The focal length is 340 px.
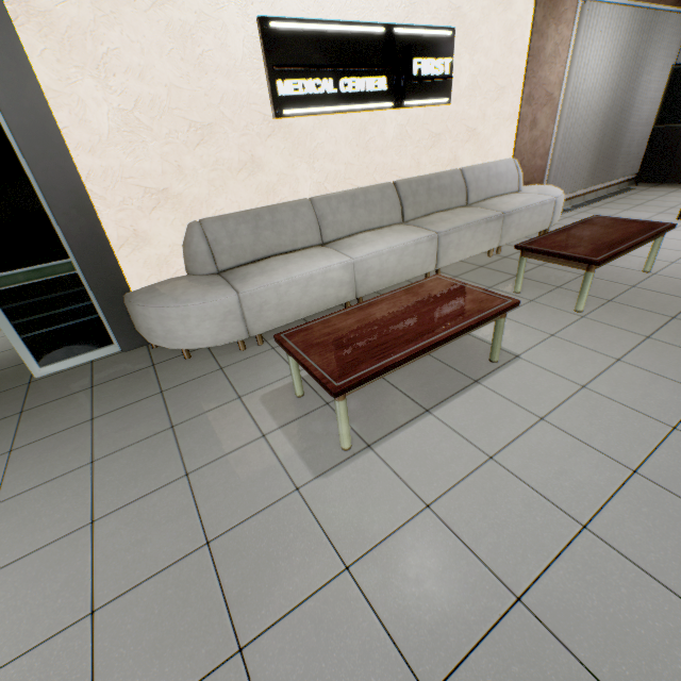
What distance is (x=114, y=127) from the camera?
9.09 feet

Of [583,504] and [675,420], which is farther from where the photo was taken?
[675,420]

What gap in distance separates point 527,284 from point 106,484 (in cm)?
428

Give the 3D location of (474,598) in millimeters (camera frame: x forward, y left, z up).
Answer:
(1392, -546, -1055)

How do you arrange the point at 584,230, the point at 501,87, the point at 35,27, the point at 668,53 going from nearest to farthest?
the point at 35,27, the point at 584,230, the point at 501,87, the point at 668,53

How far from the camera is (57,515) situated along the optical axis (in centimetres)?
191

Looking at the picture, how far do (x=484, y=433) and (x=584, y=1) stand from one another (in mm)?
6671

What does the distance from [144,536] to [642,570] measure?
7.52ft

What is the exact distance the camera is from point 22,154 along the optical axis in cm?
254

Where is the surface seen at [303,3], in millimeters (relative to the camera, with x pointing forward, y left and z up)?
(3145, 339, 3110)

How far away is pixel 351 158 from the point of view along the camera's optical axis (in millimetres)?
3992

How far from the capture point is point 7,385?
123 inches

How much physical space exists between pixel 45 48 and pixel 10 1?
253 mm

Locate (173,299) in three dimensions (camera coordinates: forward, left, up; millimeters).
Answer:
(2895, 1416, 348)

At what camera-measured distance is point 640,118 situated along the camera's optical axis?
6871mm

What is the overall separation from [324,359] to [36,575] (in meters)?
1.75

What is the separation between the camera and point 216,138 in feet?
10.4

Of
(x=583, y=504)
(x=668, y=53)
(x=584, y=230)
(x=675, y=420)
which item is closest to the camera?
(x=583, y=504)

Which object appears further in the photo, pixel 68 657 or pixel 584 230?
pixel 584 230

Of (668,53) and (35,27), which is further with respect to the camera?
(668,53)

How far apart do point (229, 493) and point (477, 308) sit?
1995 millimetres

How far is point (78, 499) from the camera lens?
6.52 ft

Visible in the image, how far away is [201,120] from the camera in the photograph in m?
3.07
